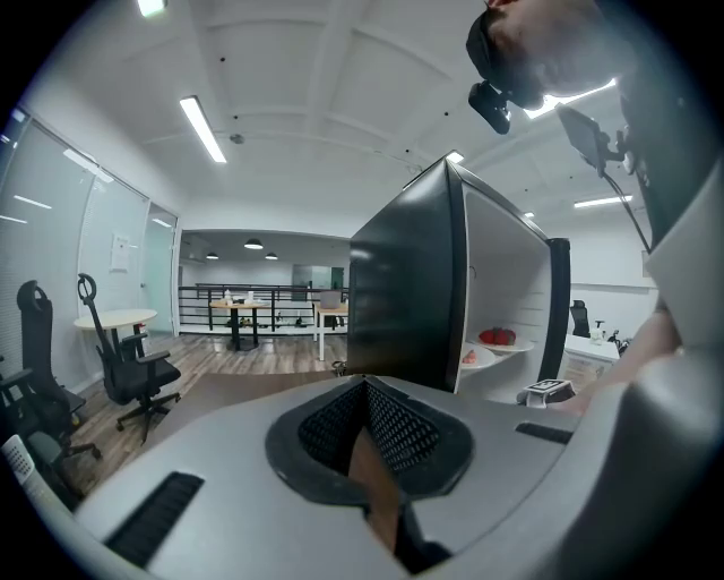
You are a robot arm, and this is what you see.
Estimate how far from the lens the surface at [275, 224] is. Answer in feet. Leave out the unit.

9.9

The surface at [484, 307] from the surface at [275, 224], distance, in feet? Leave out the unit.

11.7

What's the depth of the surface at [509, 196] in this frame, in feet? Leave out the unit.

9.7

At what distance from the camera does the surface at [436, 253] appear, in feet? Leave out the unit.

0.5

